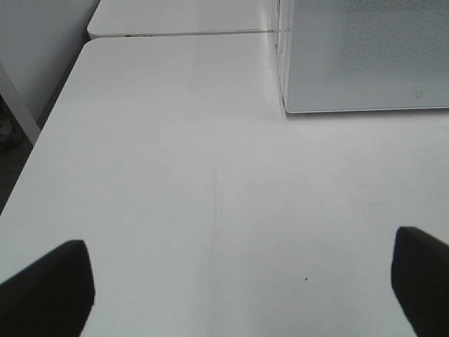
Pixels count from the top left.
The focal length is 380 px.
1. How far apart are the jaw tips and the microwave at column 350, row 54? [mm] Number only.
375
